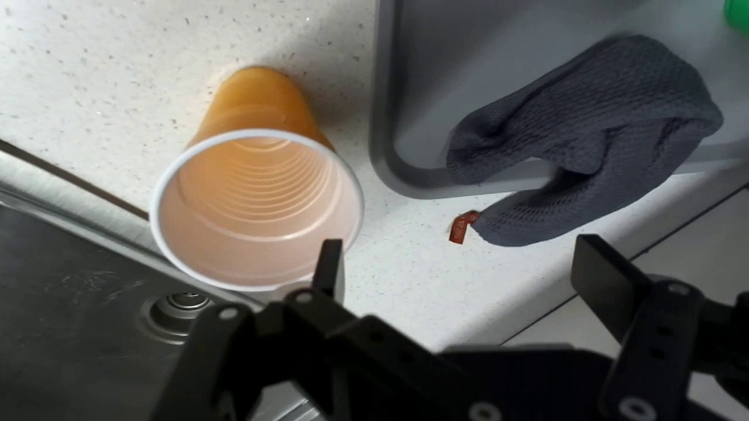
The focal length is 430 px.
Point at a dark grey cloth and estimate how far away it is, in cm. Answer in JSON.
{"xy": [591, 123], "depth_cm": 27.2}
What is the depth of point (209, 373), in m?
0.086
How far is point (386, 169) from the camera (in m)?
0.317
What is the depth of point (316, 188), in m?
0.249
